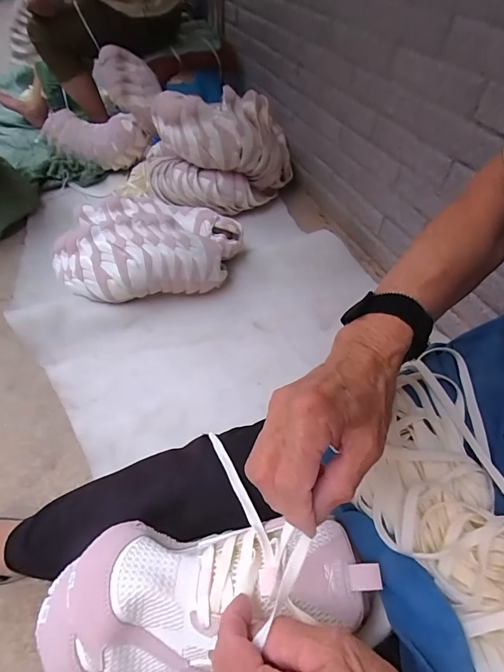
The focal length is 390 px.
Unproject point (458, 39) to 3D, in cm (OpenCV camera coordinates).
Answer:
(36.2, -52.2, 66.0)

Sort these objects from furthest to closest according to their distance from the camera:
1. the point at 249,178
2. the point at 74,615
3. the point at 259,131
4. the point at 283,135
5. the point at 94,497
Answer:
the point at 283,135
the point at 249,178
the point at 259,131
the point at 94,497
the point at 74,615

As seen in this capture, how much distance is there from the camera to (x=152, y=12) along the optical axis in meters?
1.252

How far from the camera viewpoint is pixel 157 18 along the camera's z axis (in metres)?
1.304

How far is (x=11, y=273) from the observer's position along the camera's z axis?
1046mm

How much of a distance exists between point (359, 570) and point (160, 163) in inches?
48.66

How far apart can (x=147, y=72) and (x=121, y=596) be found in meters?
1.491

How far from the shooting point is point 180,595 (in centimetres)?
25.8

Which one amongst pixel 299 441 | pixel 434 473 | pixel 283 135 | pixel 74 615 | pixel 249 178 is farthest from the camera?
pixel 283 135

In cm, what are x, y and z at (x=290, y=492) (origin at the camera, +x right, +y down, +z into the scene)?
(2.1, 8.5, 21.3)

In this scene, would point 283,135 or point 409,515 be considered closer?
point 409,515

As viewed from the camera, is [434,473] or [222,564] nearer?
[222,564]

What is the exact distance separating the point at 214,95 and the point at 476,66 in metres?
1.451

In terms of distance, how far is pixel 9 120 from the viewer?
5.644 feet

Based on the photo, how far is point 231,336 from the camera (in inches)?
34.90

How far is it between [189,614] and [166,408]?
527 millimetres

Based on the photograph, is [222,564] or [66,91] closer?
[222,564]

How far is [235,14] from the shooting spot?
143.9cm

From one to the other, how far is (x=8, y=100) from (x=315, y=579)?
209.3 cm

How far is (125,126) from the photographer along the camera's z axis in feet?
4.249

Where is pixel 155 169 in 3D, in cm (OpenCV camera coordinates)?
(-30.9, -53.4, 121.5)

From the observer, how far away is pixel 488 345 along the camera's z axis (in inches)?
14.46

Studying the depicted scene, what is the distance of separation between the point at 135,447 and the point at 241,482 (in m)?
0.459
